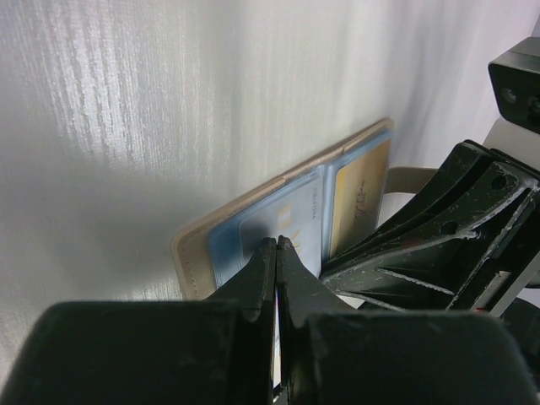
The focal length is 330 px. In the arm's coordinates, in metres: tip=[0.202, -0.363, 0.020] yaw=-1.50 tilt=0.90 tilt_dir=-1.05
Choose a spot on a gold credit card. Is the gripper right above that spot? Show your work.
Gold credit card: at (360, 179)
Where the gripper would land: (263, 238)
Offset right in the picture ≈ 0.073 m
Offset up in the picture ≈ 0.006 m
Picture right, in the arm's axes = (cos(yaw), sin(yaw)) = (cos(-1.50), sin(-1.50)) = (0.071, -0.997)
Picture up, in the arm's axes = (-sin(yaw), cos(yaw)) = (0.997, 0.071)
Move = offset right * picture right + offset up * picture up = 0.073 * (0.071, -0.997) + 0.006 * (0.997, 0.071) = (0.011, -0.072) m
Goal = tip + move = (0.202, -0.363) + (0.011, -0.072) = (0.213, -0.435) m
Distance to move = sqrt(0.011^2 + (-0.072)^2) = 0.073 m
Lined up (within 0.02 m)? 0.073 >= 0.02, so no
